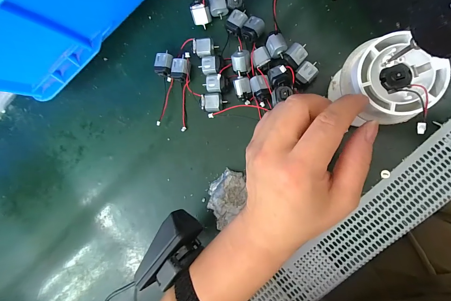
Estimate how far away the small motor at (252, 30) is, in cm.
24.3
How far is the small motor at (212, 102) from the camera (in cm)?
25.6
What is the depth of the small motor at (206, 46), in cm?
25.6
